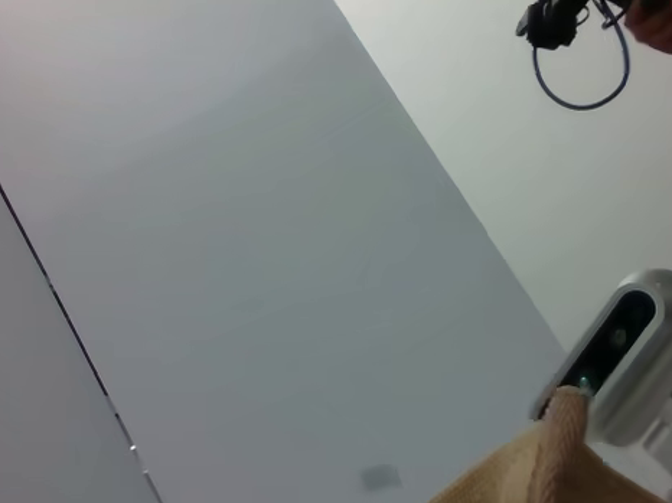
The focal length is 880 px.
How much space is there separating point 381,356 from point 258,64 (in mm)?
316

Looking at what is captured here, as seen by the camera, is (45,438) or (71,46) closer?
(45,438)

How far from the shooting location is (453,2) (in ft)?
6.737

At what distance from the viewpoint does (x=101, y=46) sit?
36.91 inches

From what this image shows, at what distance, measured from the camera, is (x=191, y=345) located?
2.761 ft

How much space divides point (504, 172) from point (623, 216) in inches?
10.42

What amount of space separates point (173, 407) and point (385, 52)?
1428 millimetres

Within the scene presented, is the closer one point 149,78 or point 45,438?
point 45,438

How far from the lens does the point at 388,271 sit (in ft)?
2.586

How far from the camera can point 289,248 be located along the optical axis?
82.4 centimetres

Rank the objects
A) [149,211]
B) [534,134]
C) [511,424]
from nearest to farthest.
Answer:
[511,424] < [149,211] < [534,134]

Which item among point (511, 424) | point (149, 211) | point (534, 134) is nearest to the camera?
point (511, 424)

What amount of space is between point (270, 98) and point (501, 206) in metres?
1.159

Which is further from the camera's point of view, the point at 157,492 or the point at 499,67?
the point at 499,67

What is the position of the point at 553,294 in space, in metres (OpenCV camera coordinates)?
(0.452, 0.091, 1.864)

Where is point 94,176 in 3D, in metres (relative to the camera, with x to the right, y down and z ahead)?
(-0.253, -0.079, 0.914)

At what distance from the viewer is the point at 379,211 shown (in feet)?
2.626

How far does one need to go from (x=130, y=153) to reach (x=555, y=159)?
121.9 centimetres

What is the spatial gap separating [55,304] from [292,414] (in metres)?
0.287

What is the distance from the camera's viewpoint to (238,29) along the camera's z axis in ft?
2.895

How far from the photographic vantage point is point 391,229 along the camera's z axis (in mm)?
794

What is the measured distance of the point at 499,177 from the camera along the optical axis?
1.946 meters

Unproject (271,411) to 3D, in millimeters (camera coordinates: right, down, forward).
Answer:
(-59, 147, 803)
